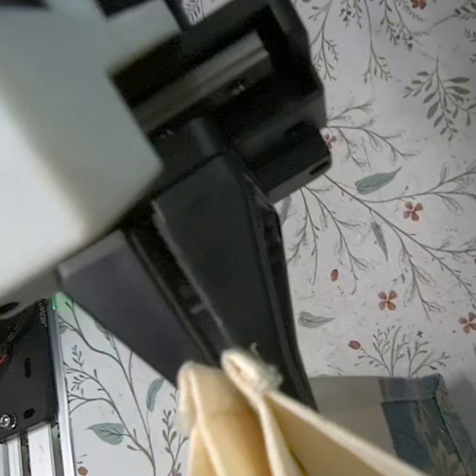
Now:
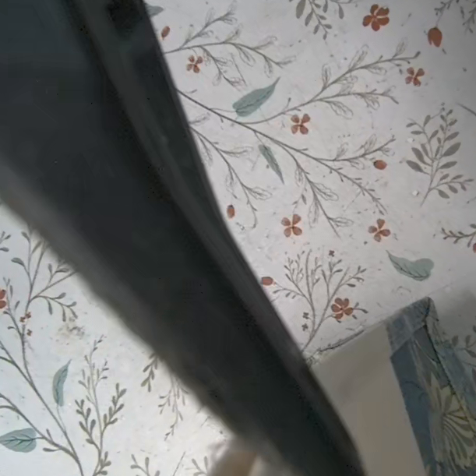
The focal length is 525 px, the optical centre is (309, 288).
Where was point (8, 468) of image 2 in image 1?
[94, 455]
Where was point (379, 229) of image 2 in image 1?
[469, 322]
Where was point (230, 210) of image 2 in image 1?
[333, 273]
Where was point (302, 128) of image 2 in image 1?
[414, 215]
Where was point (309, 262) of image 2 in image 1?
[397, 337]
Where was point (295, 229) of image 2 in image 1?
[390, 304]
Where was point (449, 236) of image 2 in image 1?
out of view
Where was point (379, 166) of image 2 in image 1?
out of view
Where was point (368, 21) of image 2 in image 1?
out of view
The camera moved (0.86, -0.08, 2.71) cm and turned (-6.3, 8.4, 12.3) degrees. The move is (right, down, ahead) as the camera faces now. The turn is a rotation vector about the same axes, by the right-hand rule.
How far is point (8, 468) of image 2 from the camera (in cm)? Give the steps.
Same point in image 1: (94, 455)
Lens distortion: small, but non-square pixels can throw off triangulation
Depth ≈ 35.1 cm
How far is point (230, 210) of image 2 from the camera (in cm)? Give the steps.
Same point in image 1: (333, 273)
Lens distortion: small, but non-square pixels can throw off triangulation
Depth ≈ 33.8 cm
